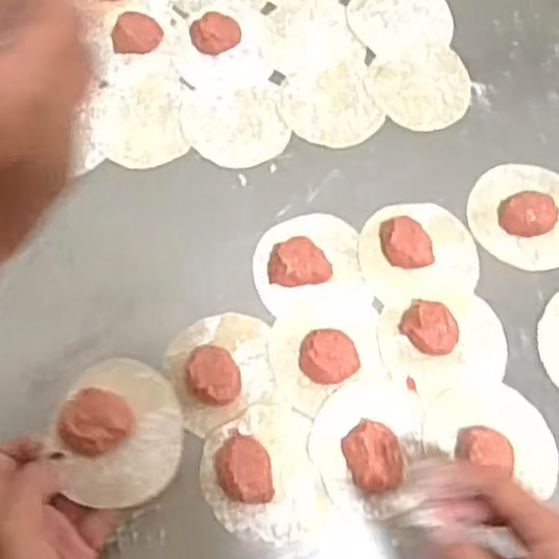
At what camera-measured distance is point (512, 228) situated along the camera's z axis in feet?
1.823

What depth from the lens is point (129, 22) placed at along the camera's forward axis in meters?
0.584

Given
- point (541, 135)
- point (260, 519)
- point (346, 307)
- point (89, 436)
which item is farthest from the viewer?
point (541, 135)

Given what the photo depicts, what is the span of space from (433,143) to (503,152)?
5.2 centimetres

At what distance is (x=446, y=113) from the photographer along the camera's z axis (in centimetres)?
59.4

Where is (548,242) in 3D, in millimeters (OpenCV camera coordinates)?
(189, -26, 558)

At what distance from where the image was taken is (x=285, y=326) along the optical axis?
0.524 meters

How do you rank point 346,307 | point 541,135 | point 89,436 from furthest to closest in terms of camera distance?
1. point 541,135
2. point 346,307
3. point 89,436

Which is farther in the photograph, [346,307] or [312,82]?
[312,82]

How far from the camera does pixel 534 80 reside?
2.009 ft

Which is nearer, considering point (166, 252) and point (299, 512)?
point (299, 512)

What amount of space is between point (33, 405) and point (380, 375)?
0.726 ft

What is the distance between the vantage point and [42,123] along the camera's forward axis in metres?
0.290

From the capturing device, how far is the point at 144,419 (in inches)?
17.39

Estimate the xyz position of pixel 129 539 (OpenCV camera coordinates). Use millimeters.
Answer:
(-89, 154, 473)

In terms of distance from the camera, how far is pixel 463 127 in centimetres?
59.4

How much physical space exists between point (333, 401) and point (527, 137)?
0.254 m

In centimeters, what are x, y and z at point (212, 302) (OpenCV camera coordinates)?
(-4.5, 1.5, 52.9)

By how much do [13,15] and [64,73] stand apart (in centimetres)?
3.0

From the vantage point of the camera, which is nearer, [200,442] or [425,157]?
[200,442]

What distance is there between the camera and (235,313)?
526mm

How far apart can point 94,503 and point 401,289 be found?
0.800 feet

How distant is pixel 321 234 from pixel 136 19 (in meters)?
0.217
